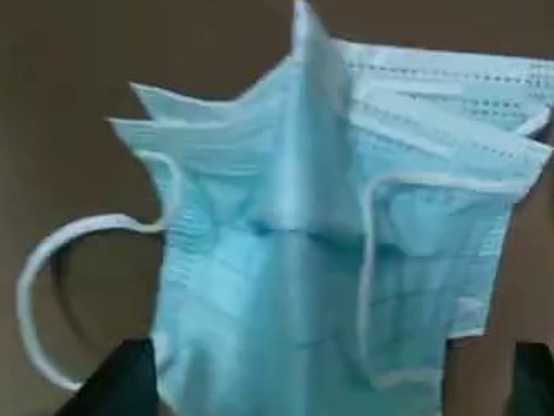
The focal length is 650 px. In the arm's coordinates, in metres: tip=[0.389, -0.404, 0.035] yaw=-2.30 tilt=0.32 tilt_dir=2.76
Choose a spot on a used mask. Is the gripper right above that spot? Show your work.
Used mask: pixel (333, 215)
Where the gripper would land: (336, 326)
Gap right in the image ≈ 0.001 m
Gap up in the image ≈ 0.026 m
Image right, in the arm's axes = (cos(yaw), sin(yaw)) = (cos(-2.30), sin(-2.30)) = (-0.666, -0.746)
Image up, in the arm's axes = (-sin(yaw), cos(yaw)) = (0.746, -0.666)
Move = gap right * image right + gap up * image up = 0.001 * (-0.666, -0.746) + 0.026 * (0.746, -0.666) = (0.019, -0.018) m
Target = tip + move = (0.389, -0.404) + (0.019, -0.018) = (0.408, -0.422) m
Distance to move = sqrt(0.019^2 + (-0.018)^2) = 0.026 m
Lined up (within 0.02 m)? 0.026 >= 0.02, so no
